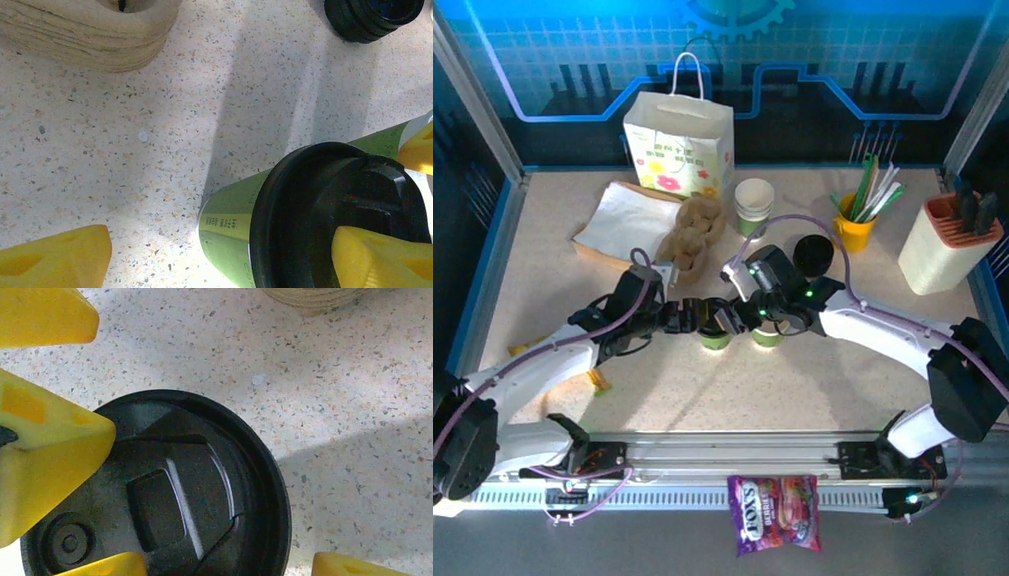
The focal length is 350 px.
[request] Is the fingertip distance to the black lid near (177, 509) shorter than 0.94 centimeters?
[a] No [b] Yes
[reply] [a]
